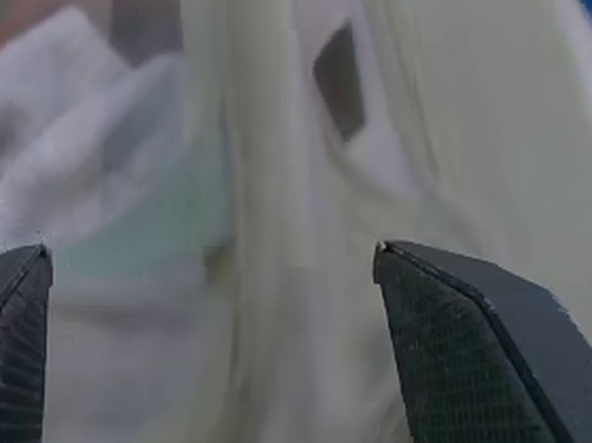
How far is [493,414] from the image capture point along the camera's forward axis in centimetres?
7.6

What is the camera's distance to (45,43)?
179mm

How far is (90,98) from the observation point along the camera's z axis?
172 millimetres

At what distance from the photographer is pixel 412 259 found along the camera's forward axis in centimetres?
9.6

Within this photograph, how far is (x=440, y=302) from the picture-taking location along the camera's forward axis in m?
0.088

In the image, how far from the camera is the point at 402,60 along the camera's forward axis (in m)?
0.163

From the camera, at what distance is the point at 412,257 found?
97 mm

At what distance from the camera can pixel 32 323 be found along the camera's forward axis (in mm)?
84

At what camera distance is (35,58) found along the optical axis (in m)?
0.179
